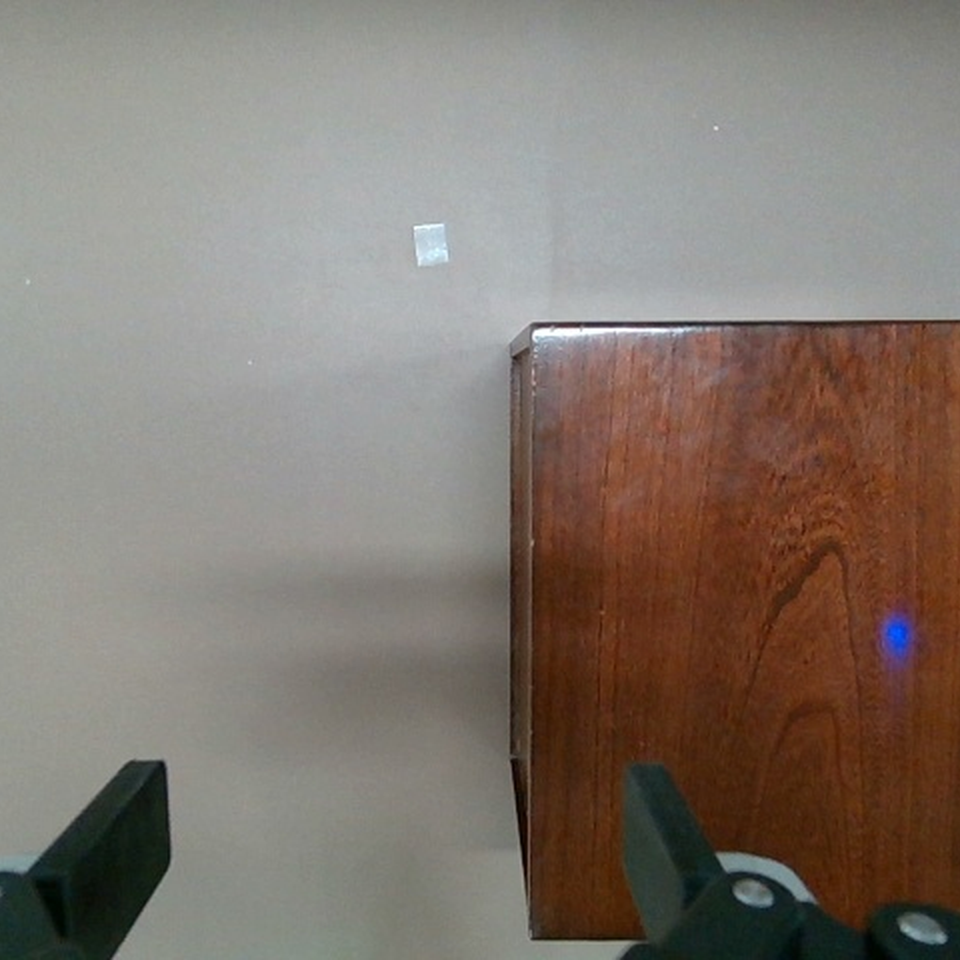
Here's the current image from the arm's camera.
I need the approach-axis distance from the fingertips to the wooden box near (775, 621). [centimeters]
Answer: 24.3 centimeters ahead.
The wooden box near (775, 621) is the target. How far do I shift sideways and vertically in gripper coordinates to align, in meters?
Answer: Aligning the claw with the wooden box near (775, 621) in the gripper's frame takes 0.184 meters to the right and 0.029 meters down.
